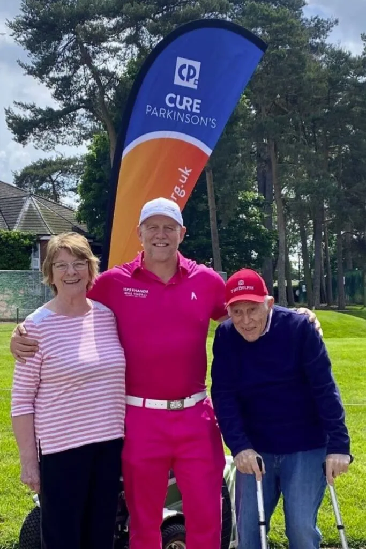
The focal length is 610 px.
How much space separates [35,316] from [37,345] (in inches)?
6.6

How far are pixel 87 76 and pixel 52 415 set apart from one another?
89.7 ft

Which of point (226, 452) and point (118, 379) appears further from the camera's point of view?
point (226, 452)

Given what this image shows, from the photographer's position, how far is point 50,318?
3.00 m

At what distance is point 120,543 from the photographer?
3391 millimetres

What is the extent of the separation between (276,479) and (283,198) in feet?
115

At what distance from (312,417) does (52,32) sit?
87.4 ft

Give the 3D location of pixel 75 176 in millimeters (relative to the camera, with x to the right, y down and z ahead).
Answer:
(-9442, -8663, 53500)

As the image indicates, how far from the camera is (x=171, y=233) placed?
10.9 ft

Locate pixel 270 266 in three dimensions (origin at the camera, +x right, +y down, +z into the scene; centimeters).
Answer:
(552, -49, 3838)

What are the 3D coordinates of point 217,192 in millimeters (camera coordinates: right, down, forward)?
(1730, -4123, 30641)

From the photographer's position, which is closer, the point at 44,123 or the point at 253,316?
the point at 253,316

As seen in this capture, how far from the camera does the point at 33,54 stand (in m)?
27.1

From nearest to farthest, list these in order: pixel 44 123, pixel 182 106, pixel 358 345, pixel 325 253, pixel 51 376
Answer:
pixel 51 376 → pixel 182 106 → pixel 358 345 → pixel 44 123 → pixel 325 253

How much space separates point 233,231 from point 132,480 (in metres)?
30.6

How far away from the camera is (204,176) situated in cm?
3122

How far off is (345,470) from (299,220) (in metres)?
36.3

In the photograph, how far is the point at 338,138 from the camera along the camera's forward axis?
34.6 meters

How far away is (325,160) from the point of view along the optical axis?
113ft

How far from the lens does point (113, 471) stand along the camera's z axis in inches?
118

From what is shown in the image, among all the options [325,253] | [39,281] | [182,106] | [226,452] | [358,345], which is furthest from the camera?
[325,253]

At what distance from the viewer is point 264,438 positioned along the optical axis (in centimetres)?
304
